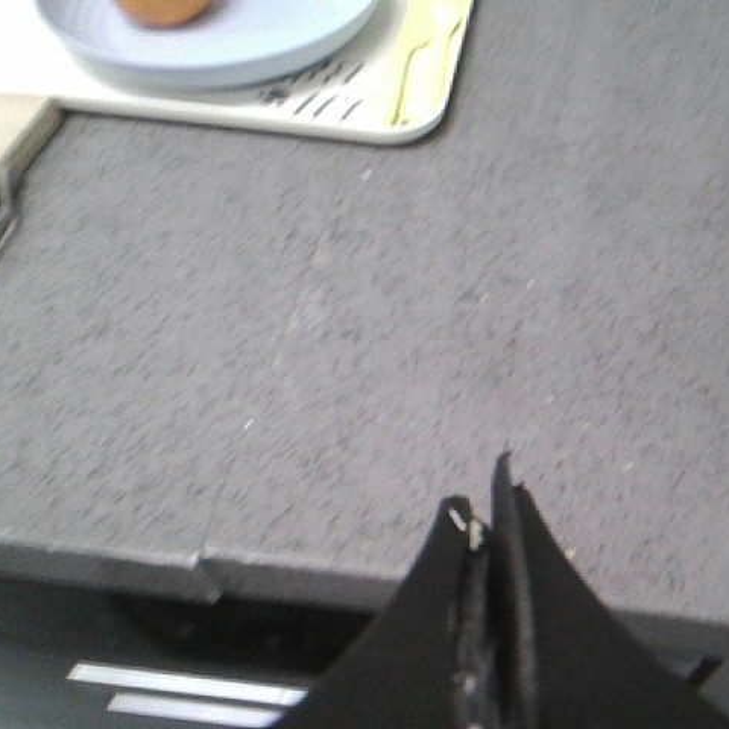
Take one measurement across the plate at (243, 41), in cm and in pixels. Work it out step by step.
Physical size ~ 16.8 cm
Opposite edges: (66, 44), (342, 44)
Size in the image = 342 - 66 = 276 px
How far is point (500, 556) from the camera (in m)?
0.094
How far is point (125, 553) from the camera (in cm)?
28.9
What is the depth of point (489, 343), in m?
0.356
